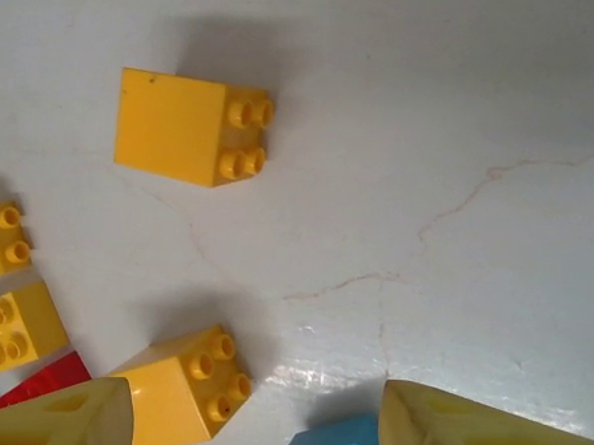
**sideways offset the yellow lego vs gripper
In cm, please.**
2.1cm left

**Could you estimate how far the yellow lego is from the camera? In cm, please.**
16.1cm

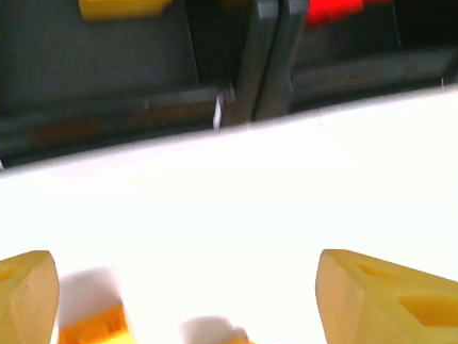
**sideways offset the black bin near (94, 59) vs gripper
In cm, please.**
4.3cm left

**Could you estimate how far the black bin near (94, 59) is from the camera? In cm, please.**
20.1cm

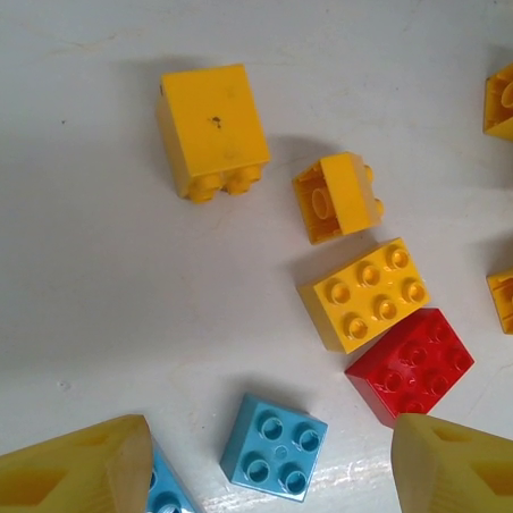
**sideways offset the six-stud yellow lego near (366, 293) vs gripper
In cm, please.**
4.1cm right

**Could you estimate how far the blue lego near (275, 446) is from the camera? In cm, please.**
17.1cm

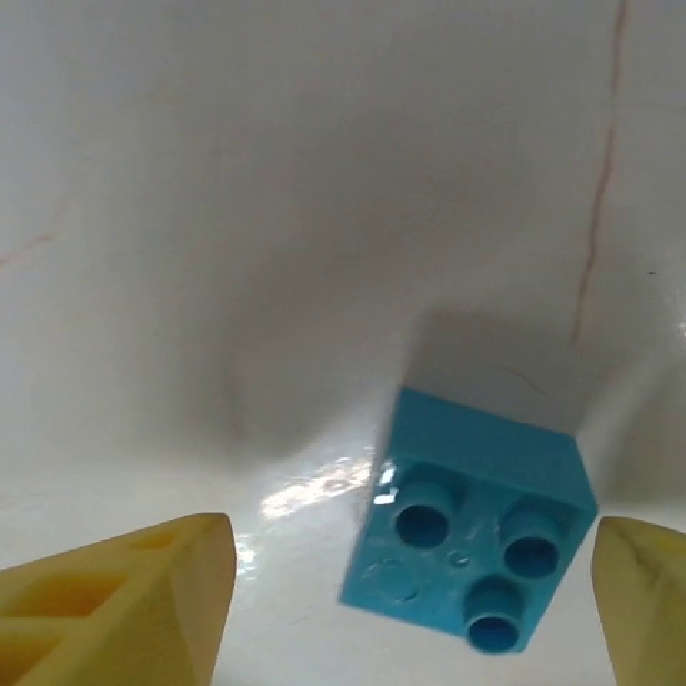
**sideways offset the blue brick vs gripper
In cm, please.**
0.8cm right

**Could you estimate how far the blue brick is from the camera? In cm, please.**
7.9cm

